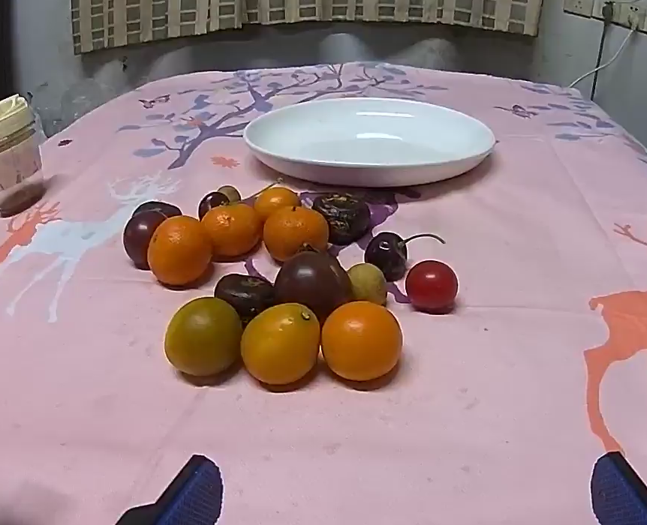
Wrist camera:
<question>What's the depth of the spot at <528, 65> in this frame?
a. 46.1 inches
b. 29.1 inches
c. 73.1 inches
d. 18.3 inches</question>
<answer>a</answer>
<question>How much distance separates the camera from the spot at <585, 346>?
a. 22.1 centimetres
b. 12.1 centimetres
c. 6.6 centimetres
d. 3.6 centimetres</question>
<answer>a</answer>
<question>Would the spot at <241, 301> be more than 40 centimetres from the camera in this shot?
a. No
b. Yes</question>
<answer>a</answer>
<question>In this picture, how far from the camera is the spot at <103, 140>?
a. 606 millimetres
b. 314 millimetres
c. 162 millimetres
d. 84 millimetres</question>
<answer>a</answer>
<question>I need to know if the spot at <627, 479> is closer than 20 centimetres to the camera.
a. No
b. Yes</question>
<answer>b</answer>
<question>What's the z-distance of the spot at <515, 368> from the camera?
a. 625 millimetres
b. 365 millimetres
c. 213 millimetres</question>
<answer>c</answer>
